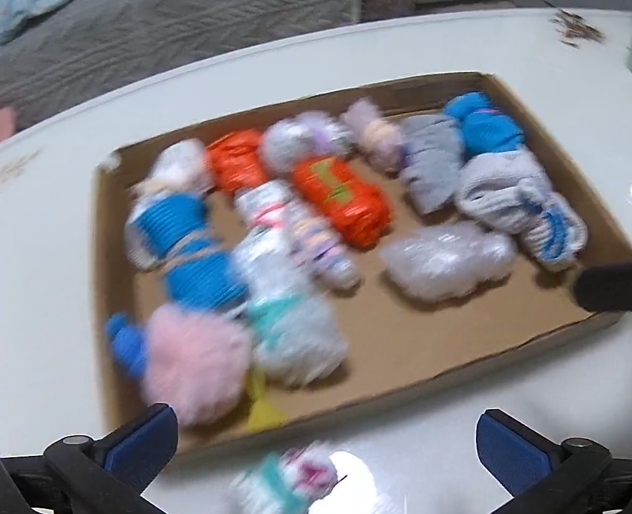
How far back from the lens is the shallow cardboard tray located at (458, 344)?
About 25.0 centimetres

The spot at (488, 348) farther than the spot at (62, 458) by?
About 16.7 centimetres

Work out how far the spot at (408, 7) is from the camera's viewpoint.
About 112.6 centimetres

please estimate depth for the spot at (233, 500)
About 21.1 centimetres

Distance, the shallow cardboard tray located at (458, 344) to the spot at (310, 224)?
About 10.7 centimetres

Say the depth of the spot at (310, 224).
About 26.8 centimetres

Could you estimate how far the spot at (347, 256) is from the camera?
About 26.6 centimetres

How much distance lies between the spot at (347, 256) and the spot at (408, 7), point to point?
About 111.7 centimetres

